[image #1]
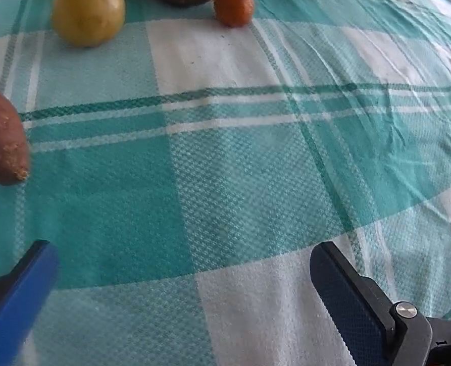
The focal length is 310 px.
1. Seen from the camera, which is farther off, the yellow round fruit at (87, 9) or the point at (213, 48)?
The point at (213, 48) is more distant.
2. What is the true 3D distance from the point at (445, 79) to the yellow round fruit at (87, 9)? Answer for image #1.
Straight line: 34.7 centimeters.
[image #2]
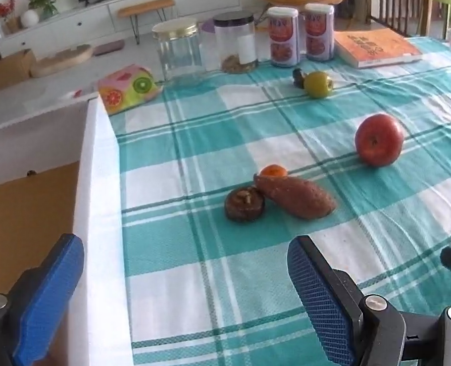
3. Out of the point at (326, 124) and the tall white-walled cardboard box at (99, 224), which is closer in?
The tall white-walled cardboard box at (99, 224) is in front.
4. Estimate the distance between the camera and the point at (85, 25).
Maybe 232.0 centimeters.
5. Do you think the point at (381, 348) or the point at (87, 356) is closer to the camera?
The point at (381, 348), by the look of it.
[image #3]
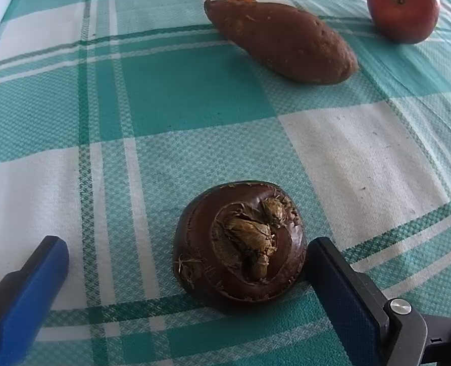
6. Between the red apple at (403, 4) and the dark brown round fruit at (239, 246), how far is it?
Around 22.8 centimeters.
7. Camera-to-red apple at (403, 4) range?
Its depth is about 18.7 centimeters.
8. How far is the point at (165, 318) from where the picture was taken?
Looks like 10.2 centimeters.
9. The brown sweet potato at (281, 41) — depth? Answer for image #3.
Maybe 15.3 centimeters.
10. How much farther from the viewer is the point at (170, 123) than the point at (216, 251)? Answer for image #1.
2.5 centimeters.
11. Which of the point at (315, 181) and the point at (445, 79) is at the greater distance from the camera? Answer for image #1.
It would be the point at (445, 79).
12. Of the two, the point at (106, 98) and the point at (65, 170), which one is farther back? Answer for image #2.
The point at (106, 98) sits farther back.
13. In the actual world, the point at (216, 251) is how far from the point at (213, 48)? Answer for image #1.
Looks like 13.4 centimeters.
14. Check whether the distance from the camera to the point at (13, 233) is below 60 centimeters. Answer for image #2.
Yep
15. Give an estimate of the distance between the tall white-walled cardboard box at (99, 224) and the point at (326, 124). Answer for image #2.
Estimated: 35.8 centimeters.
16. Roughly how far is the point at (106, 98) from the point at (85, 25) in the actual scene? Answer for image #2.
About 239.5 centimeters.
